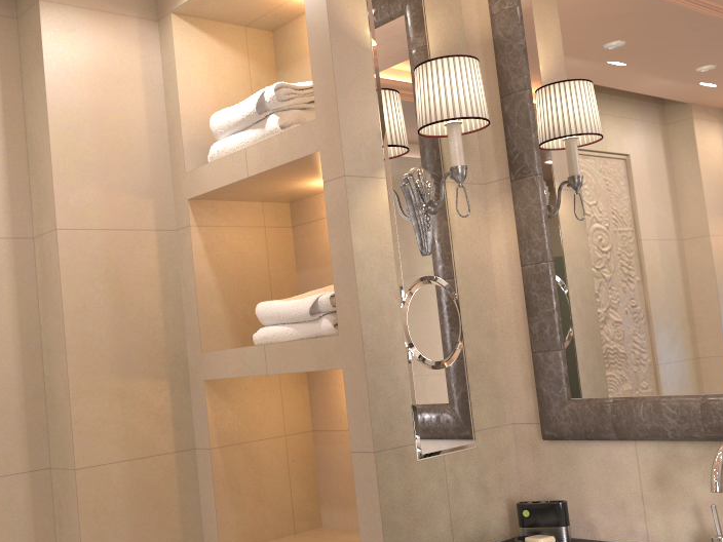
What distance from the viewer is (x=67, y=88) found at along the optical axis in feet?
8.21

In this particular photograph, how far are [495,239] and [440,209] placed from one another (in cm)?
27

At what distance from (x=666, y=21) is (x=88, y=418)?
174 cm

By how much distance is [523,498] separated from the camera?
238 cm

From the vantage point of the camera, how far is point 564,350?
2.25m

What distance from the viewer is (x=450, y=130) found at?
85.6 inches

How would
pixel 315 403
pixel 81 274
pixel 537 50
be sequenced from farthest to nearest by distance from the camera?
pixel 315 403
pixel 81 274
pixel 537 50

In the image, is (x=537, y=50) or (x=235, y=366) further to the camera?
(x=235, y=366)

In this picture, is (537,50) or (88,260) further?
(88,260)

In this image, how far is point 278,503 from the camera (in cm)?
270

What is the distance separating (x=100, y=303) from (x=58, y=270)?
14cm

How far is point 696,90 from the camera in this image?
6.52ft

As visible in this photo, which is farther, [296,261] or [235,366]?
[296,261]

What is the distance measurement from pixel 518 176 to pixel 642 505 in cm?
85

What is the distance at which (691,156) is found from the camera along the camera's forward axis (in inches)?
78.8

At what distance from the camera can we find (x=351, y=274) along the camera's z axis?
2.11 m

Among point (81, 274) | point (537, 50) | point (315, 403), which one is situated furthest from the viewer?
point (315, 403)

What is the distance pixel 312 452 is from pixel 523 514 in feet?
2.63

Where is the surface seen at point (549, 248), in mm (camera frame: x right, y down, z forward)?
(468, -55, 2274)

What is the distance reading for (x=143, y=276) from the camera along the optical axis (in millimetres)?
2582

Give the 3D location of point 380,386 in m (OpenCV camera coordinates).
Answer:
(0.04, 0.27, 2.11)

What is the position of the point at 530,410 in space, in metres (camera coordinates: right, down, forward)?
(0.43, 0.36, 2.36)

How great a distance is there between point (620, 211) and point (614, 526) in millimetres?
746
